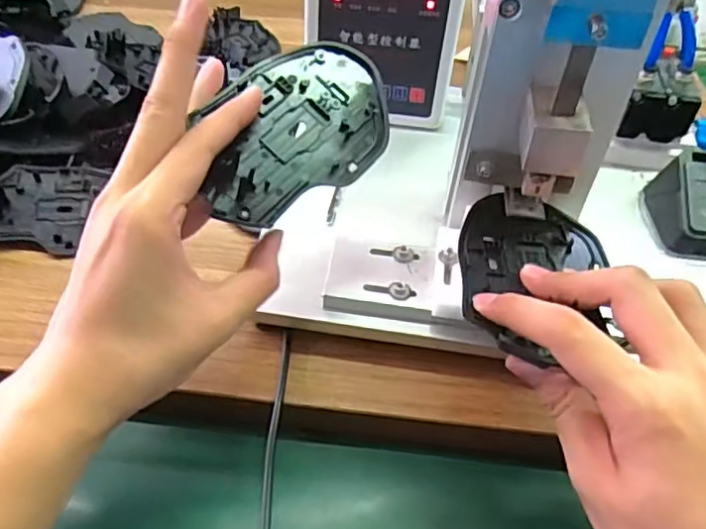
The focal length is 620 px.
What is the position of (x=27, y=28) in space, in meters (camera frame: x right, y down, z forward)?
(-0.360, -0.262, 0.658)

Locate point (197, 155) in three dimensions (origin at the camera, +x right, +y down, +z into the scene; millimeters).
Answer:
(-67, -47, 260)

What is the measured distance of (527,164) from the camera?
11.66 inches

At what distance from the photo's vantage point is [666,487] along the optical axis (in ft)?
0.77

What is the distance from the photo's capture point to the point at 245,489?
32.2 cm

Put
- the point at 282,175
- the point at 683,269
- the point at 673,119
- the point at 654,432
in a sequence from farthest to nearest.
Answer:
the point at 673,119 → the point at 683,269 → the point at 282,175 → the point at 654,432

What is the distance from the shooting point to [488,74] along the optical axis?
12.07 inches

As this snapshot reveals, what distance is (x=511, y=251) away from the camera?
12.76 inches

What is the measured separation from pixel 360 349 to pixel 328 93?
0.14 m

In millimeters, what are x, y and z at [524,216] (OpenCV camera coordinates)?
(92, -26, 340)

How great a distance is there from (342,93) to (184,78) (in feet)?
0.28

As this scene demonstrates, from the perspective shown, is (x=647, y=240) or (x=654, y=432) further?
(x=647, y=240)

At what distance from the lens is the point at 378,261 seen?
0.36m

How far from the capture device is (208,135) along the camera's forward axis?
266mm

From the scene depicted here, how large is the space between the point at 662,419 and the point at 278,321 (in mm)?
209

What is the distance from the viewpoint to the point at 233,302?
26.9 centimetres

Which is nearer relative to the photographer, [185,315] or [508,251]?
[185,315]

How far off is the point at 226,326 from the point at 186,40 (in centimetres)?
12.3

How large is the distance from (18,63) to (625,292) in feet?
1.44

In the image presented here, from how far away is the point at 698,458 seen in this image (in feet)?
0.76

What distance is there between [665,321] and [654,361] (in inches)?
0.67

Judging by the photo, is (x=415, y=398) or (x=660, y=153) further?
(x=660, y=153)

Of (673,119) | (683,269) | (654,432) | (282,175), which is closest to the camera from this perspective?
(654,432)
